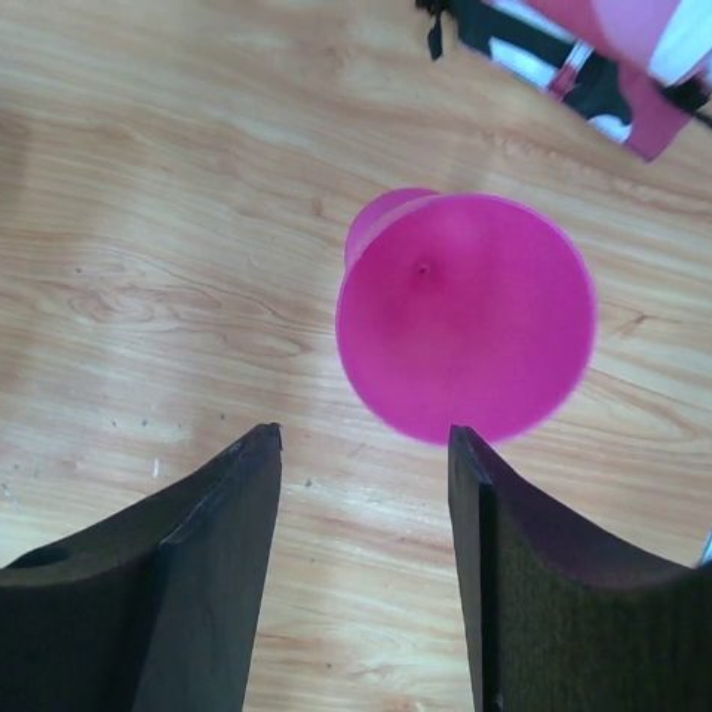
Prompt: In the image, is the pink camouflage pouch down or up with respect to the pink bowl near (466, 300)?
(A) down (B) up
Response: (B) up

Prompt: To place the pink bowl near (466, 300) at the pink camouflage pouch, which direction across the image would it travel, left or right?
(A) right (B) left
Response: (A) right

Prompt: Is it true that advancing the gripper 100 mm would make its fingertips overshoot the pink bowl near (466, 300)?
(A) No (B) Yes
Response: (B) Yes

